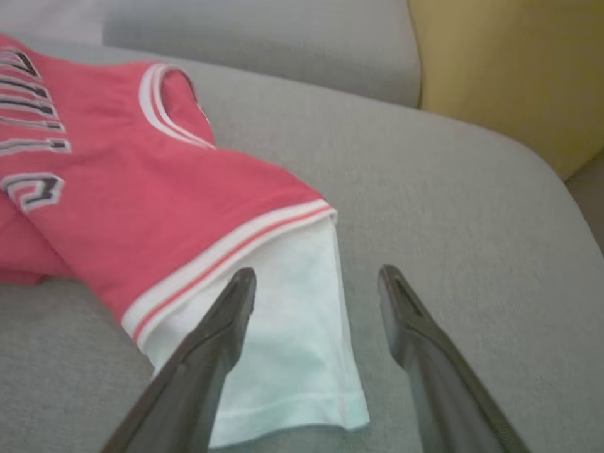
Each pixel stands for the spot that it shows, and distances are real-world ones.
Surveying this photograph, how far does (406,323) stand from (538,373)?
21.3 cm

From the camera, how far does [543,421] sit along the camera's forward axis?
195mm

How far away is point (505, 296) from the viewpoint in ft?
0.808

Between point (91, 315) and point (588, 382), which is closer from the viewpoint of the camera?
point (91, 315)

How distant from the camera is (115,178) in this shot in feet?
0.662

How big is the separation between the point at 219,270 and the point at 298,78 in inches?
18.16

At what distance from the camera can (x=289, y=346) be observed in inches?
6.83

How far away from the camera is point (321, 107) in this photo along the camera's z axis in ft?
1.164

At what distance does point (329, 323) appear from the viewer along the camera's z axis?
0.181 m

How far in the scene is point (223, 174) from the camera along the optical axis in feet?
0.672

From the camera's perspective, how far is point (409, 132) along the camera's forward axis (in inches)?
14.16

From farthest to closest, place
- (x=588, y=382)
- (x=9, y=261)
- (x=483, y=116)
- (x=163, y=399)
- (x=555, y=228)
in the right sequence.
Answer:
(x=483, y=116)
(x=555, y=228)
(x=588, y=382)
(x=9, y=261)
(x=163, y=399)

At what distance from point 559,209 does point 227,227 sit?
1.228ft

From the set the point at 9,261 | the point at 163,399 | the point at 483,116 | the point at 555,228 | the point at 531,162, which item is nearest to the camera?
the point at 163,399

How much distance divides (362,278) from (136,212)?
15.8 cm

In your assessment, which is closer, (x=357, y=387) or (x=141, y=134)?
(x=357, y=387)

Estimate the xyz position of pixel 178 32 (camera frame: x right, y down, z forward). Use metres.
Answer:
(-0.197, -0.311, 0.523)

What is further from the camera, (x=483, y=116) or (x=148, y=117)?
(x=483, y=116)

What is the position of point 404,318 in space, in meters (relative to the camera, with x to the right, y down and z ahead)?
(0.029, 0.026, 0.085)

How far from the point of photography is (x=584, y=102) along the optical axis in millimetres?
459

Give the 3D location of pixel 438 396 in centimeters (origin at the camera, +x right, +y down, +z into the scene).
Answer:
(3.1, 3.8, 6.6)

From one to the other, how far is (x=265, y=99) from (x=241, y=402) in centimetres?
29.3

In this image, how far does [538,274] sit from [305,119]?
0.885 feet
